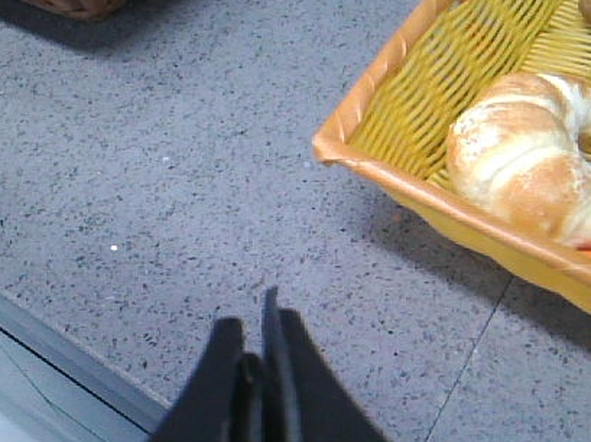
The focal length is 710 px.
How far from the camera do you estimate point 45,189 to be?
0.389m

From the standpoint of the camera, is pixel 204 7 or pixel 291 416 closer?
pixel 291 416

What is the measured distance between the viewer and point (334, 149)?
0.982 ft

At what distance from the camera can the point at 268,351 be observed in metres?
0.101

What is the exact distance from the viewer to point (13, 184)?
1.286 ft

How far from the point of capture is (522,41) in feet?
1.378

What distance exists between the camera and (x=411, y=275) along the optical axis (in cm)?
35.1

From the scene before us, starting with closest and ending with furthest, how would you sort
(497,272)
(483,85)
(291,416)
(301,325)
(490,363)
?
1. (291,416)
2. (301,325)
3. (490,363)
4. (497,272)
5. (483,85)

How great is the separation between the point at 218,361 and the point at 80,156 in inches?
13.04

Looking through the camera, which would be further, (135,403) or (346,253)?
(346,253)

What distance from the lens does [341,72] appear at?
0.433m

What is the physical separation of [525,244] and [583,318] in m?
0.081

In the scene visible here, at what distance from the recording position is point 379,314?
34.1cm

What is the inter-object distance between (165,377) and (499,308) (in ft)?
0.513

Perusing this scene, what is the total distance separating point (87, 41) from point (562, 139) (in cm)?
30.1

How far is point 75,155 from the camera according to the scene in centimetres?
40.3

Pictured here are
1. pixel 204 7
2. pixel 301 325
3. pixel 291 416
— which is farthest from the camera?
pixel 204 7

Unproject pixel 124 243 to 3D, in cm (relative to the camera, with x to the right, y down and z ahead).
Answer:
(-8.9, 1.2, 36.7)

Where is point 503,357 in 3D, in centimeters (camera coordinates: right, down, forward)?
(9.1, 6.0, 32.7)

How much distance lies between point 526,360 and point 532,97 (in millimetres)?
118

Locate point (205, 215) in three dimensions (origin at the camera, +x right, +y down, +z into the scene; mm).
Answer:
(-48, -3, 376)

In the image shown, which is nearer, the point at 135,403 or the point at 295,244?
the point at 135,403
